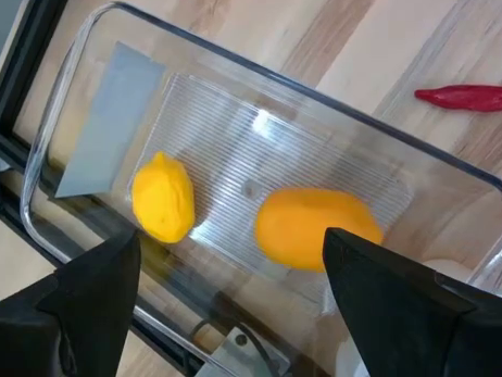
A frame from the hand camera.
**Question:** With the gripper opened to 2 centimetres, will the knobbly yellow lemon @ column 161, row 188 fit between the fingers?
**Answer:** no

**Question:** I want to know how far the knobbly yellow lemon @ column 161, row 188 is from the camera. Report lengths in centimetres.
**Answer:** 25.9 centimetres

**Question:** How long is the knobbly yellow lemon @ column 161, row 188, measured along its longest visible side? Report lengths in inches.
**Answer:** 2.7 inches

